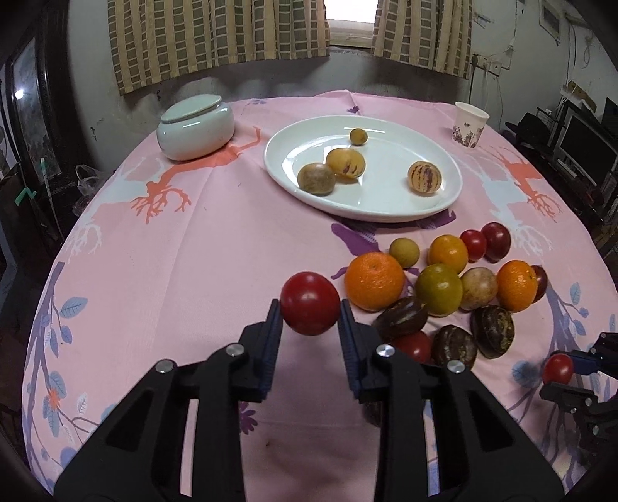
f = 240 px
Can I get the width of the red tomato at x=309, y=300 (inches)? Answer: That'd be about 1.1in.
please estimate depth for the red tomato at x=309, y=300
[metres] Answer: About 0.105m.
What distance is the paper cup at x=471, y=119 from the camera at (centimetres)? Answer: 31.0cm.
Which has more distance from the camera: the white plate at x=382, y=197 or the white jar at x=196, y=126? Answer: The more distant is the white jar.
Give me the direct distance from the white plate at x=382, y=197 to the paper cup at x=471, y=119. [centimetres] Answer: 27.6cm or so.
